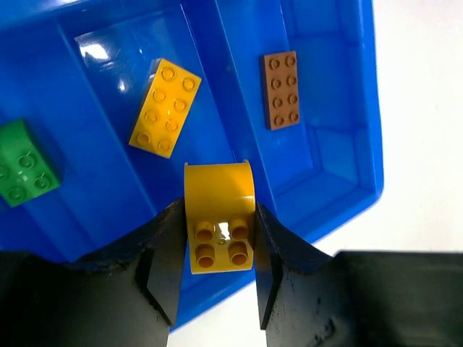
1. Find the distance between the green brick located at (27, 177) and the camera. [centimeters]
17.8 cm.
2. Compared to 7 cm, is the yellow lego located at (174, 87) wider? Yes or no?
No.
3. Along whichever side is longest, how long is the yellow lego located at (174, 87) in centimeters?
6.2 cm.
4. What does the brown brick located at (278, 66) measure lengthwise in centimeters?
6.2 cm.
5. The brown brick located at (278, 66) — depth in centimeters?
23.5 cm.
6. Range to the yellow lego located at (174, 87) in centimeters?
19.7 cm.
